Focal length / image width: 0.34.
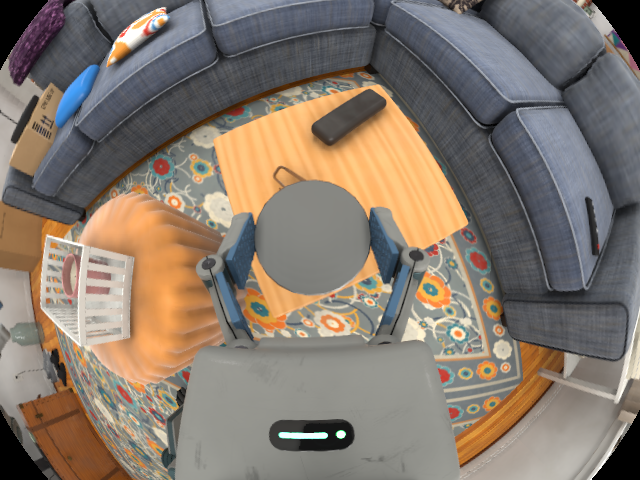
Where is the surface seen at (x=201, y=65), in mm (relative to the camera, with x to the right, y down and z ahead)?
(-400, -589, 492)

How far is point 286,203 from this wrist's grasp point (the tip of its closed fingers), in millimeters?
25

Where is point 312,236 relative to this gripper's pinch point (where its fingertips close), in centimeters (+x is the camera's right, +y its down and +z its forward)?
(0.0, 0.3, 0.0)

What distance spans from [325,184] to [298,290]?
2.78 inches

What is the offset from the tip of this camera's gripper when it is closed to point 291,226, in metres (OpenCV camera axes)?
(-0.013, -0.003, 0.001)

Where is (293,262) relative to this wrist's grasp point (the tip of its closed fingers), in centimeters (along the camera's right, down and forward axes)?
(-1.1, 1.9, -0.3)

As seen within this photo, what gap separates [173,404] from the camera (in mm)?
617

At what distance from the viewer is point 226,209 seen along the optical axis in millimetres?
760

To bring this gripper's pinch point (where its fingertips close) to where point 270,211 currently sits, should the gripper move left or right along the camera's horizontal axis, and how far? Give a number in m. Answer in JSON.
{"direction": "left", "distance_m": 0.027}

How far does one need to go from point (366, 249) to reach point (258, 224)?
0.071 m

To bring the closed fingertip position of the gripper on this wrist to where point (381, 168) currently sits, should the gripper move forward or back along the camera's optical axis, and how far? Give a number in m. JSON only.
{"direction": "forward", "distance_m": 0.160}

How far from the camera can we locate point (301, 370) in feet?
0.158

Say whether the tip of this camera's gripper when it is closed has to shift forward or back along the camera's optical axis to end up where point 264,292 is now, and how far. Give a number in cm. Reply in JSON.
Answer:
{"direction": "forward", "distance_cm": 13.2}

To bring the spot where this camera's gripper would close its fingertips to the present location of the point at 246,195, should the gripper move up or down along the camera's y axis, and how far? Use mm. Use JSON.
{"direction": "up", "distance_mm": 57}

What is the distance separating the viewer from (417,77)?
0.611m

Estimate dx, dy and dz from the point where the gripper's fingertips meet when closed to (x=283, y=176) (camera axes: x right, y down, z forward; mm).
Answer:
(-46, -84, 158)

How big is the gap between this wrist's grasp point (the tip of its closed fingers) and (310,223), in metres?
0.005

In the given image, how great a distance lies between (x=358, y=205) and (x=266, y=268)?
0.071 metres

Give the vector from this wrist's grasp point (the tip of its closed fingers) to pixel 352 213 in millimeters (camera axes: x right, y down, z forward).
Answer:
(26, -12, 2)

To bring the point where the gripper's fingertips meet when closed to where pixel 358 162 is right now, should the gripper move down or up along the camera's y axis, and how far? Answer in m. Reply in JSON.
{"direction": "up", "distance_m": 0.106}
